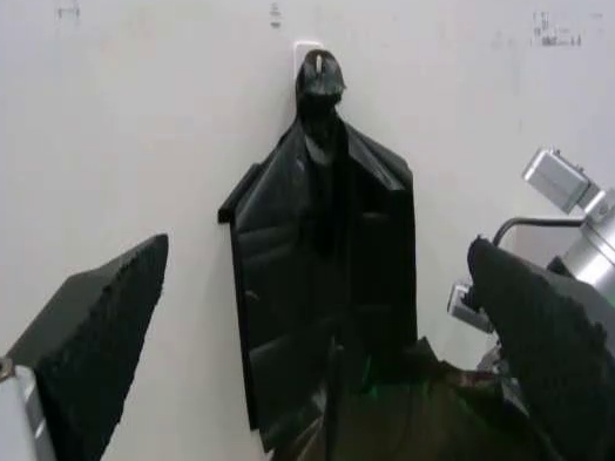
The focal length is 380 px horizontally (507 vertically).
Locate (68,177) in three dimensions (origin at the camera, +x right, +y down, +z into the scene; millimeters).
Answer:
(-311, -52, 476)

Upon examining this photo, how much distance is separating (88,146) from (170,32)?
16.2 cm

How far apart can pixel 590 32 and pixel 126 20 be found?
901 mm

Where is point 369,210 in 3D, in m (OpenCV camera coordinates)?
(0.093, -0.022, 0.586)

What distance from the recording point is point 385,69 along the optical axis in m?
0.653

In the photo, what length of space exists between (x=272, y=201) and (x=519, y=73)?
1.781ft

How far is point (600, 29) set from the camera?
0.842 m

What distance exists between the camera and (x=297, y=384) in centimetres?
56.5

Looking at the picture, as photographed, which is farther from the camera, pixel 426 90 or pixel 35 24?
pixel 426 90

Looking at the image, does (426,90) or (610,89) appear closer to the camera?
(426,90)

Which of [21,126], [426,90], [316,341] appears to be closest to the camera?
[21,126]

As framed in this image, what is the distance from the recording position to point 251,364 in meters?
0.530

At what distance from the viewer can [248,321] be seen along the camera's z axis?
1.732 feet

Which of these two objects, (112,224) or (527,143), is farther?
(527,143)

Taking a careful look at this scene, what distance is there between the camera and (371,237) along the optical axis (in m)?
0.593

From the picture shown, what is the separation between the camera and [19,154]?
0.455m

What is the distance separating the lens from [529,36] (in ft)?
2.529

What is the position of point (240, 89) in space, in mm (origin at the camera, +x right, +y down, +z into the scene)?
(-100, -155, 561)

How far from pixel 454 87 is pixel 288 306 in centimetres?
43.0

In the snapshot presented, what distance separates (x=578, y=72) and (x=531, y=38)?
136 mm

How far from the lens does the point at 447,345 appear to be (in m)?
0.711

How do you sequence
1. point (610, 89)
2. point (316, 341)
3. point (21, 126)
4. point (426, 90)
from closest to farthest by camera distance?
point (21, 126) < point (316, 341) < point (426, 90) < point (610, 89)

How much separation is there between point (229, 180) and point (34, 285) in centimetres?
27.5
